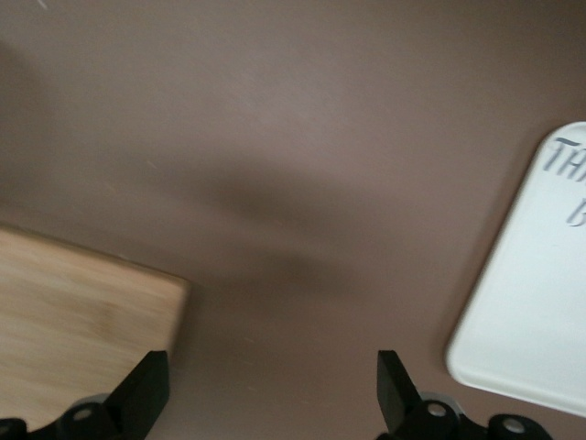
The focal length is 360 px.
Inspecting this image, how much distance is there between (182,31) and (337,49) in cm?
12.3

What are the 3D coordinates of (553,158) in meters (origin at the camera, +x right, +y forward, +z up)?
(0.230, 0.314, 0.059)

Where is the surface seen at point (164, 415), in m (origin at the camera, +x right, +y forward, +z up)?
(-0.131, 0.352, -0.191)

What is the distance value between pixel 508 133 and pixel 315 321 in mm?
242

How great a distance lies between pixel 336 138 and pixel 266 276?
0.448 feet

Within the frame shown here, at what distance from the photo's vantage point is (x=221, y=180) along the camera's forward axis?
30.2 centimetres

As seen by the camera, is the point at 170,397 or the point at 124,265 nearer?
the point at 124,265

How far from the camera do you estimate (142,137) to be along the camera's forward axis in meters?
0.291

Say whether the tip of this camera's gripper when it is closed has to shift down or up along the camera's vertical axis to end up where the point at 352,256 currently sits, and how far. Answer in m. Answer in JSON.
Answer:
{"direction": "up", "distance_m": 0.033}

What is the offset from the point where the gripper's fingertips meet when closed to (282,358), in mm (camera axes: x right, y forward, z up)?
(-3, 181, -69)

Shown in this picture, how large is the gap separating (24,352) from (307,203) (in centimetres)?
28.2

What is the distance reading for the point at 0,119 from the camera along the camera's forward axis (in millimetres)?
281

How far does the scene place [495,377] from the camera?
0.361 m

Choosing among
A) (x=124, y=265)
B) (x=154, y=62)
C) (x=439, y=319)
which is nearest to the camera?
(x=154, y=62)

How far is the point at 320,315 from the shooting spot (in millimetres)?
337

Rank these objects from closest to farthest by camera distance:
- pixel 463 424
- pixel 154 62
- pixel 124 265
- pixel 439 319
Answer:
pixel 463 424
pixel 154 62
pixel 124 265
pixel 439 319

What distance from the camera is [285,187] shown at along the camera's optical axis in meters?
0.307

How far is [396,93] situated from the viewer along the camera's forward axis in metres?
0.295

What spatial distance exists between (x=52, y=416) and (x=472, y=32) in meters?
0.502

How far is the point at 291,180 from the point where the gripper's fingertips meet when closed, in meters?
0.174

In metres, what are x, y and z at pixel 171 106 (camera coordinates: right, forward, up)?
(-0.101, 0.287, 0.095)

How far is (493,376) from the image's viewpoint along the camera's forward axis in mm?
360

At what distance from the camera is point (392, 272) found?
33.1cm

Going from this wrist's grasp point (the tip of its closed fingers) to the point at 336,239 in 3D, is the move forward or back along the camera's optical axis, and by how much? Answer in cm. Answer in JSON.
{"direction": "forward", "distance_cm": 15.6}

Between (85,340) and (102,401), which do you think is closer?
(102,401)

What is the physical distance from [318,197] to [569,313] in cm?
28.0
